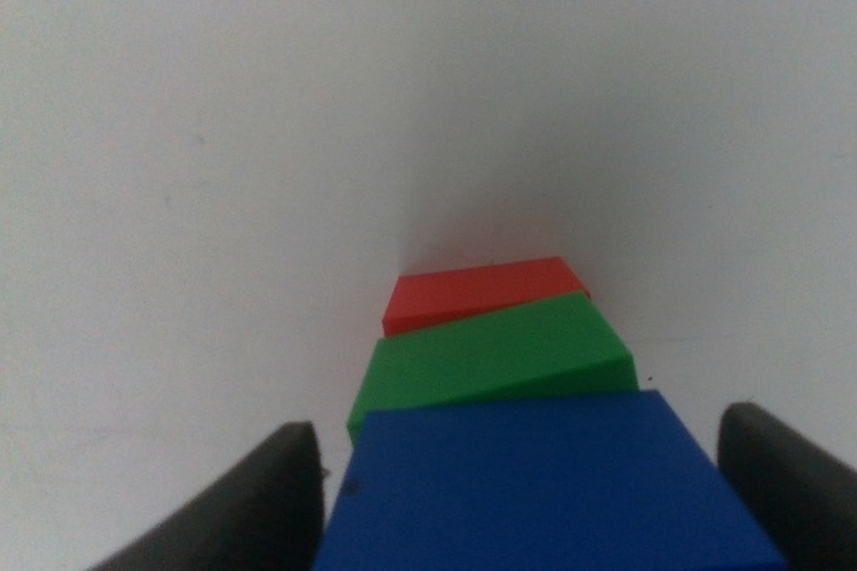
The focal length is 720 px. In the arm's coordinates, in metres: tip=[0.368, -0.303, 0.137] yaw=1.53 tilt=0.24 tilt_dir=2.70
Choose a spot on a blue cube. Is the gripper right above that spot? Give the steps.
Blue cube: pixel (537, 486)
Going straight down, the gripper lands at: (535, 461)
Error right in the image ≈ -0.002 m
Error up in the image ≈ 0.005 m (as if seen from straight overhead; perspective puts the point's pixel below the landing spot)
Image right, in the arm's axes = (cos(yaw), sin(yaw)) = (cos(1.53), sin(1.53)) = (0.041, 0.999)
Image up, in the arm's axes = (-sin(yaw), cos(yaw)) = (-0.999, 0.041)
Move = error right · image right + error up · image up = -0.002 · (0.041, 0.999) + 0.005 · (-0.999, 0.041) = (-0.005, -0.002) m
New position = tip + move = (0.368, -0.303) + (-0.005, -0.002) = (0.363, -0.305) m
Length of the move = √((-0.005)² + (-0.002)²) = 0.005 m
Lined up (within 0.02 m)? 0.005 < 0.02, so yes
